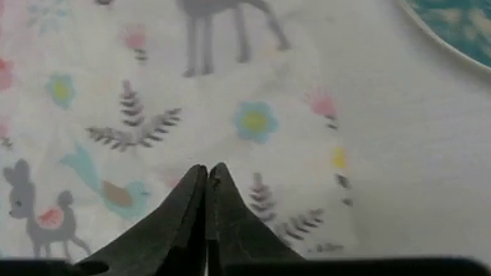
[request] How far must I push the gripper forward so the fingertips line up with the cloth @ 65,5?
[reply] 19.4cm
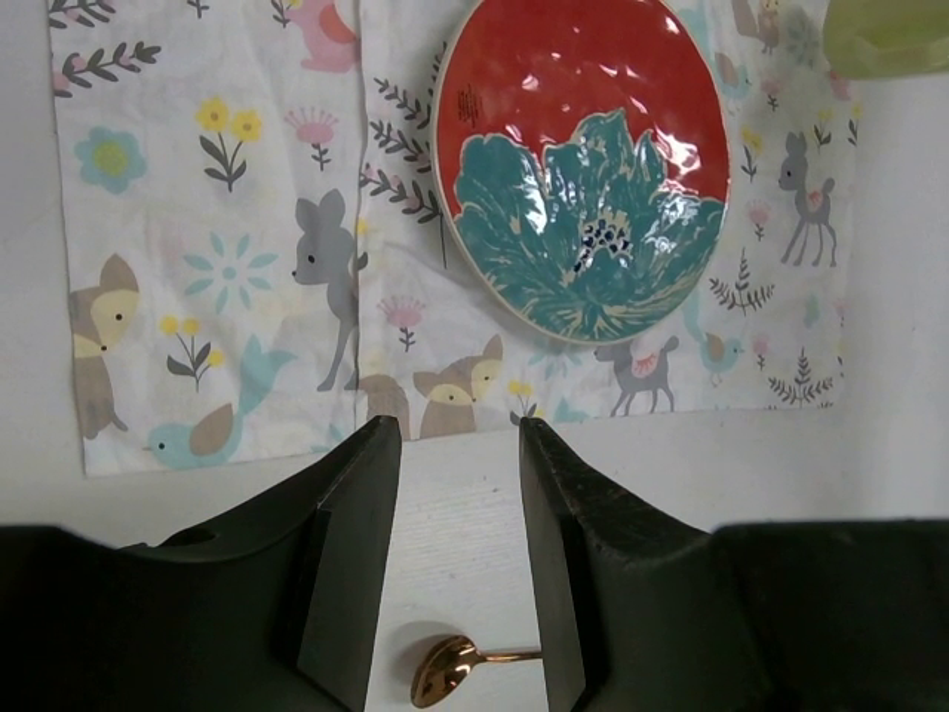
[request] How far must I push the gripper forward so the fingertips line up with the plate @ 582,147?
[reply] 24.0cm
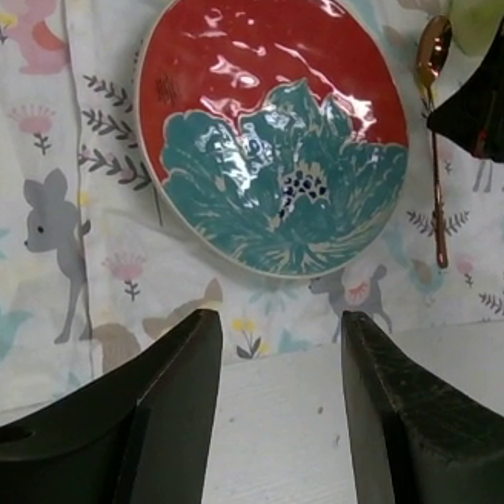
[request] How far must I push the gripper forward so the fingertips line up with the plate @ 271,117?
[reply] 26.3cm
